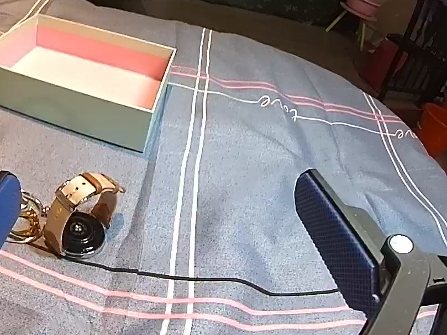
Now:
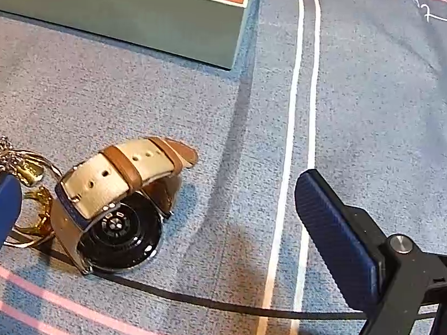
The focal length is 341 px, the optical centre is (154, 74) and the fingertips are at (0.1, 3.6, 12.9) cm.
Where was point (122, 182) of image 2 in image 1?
[92, 188]
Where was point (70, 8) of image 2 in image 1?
[35, 104]
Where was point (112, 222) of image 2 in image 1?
[76, 227]
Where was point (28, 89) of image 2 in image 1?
[12, 153]
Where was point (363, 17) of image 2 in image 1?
[238, 120]
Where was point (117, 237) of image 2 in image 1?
[79, 235]
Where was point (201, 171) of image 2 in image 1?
[126, 206]
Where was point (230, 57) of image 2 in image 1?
[142, 144]
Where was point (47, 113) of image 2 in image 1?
[27, 169]
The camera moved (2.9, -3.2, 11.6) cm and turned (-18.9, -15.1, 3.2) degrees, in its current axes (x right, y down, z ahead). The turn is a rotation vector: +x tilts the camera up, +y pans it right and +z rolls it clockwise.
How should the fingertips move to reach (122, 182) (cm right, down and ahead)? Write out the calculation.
In image 1: (92, 188)
Lens distortion: small
With the camera's turn undone = (92, 188) rotated by (18.9, 15.1, -3.2) degrees = (187, 71)
Disparity in y = 71 - 182 = -111 px
Pixels from centre = 71 - 74 = -3 px
Depth = (focal length * move down - pixels from centre * move ahead) / disparity = (341 * (-3.2) - (-3) * 11.6) / (-111) = (-1091.2 - (-34.8)) / (-111) = -1056.4 / (-111) = 9.5 cm
Right of the camera = (x - centre x) * depth / focal length = (122 - 154) * 9.5 / 341 = -0.9 cm
Down from the camera = (y - centre y) * depth / focal length = (182 - 74) * 9.5 / 341 = 3.0 cm
From the fingertips = (right, down, depth) - fingertips = (-0.9, 3.0, 9.5) - (0.1, 3.6, 12.9) = (-1.0, -0.6, -3.4) cm
Between the fingers? maybe
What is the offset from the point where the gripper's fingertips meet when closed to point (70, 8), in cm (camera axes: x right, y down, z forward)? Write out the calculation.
In image 1: (35, 104)
Lens distortion: small
With the camera's turn undone = (35, 104) rotated by (18.9, 15.1, -3.2) degrees = (127, -5)
Disparity in x = 127 - 70 = 57 px
Pixels from centre = 127 - 154 = -27 px
Depth = (focal length * move right - pixels from centre * move ahead) / disparity = (341 * 2.9 - (-27) * 11.6) / 57 = (988.9 - (-313.2)) / 57 = 1302.1 / 57 = 22.8 cm
Right of the camera ~ -5.8 cm
Down from the camera ~ -4.6 cm
From the fingertips = (right, down, depth) - fingertips = (-5.8, -4.6, 22.8) - (0.1, 3.6, 12.9) = (-5.9, -8.2, 9.9) cm
Between the fingers? no
